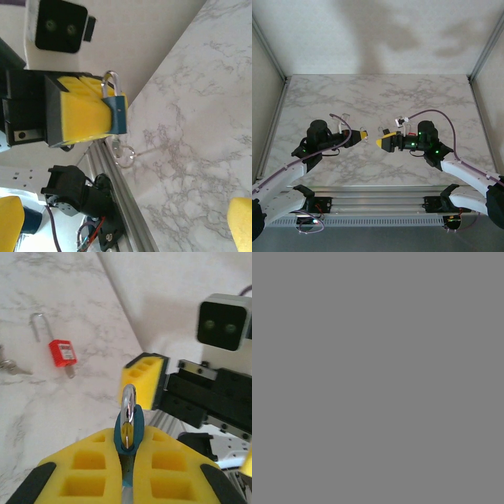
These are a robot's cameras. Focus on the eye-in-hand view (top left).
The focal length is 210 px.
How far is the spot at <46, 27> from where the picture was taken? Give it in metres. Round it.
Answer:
It's about 0.16 metres away.
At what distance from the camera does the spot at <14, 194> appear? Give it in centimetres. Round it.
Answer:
40 centimetres from the camera.
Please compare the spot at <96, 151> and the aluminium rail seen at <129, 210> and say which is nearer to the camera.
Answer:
The aluminium rail seen at <129, 210> is nearer the lens.
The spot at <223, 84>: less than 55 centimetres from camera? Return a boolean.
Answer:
true
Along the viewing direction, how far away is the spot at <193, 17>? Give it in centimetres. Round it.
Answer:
About 70 centimetres.
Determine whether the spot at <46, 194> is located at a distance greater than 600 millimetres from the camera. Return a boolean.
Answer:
false
